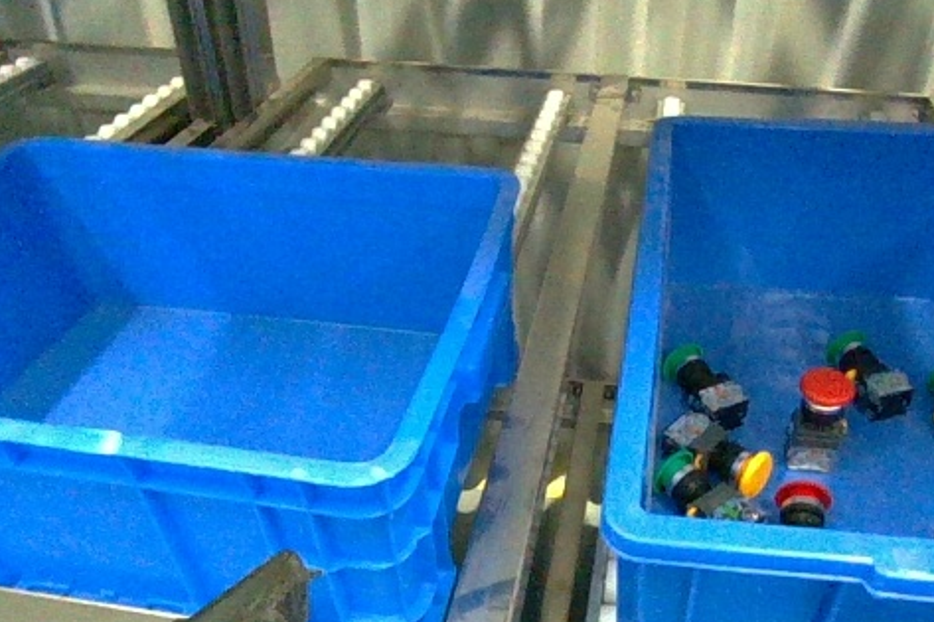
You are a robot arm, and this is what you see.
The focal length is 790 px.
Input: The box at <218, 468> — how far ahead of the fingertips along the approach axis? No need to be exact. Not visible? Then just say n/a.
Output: 236 mm
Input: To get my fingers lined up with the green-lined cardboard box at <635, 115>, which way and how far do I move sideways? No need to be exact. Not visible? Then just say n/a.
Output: n/a
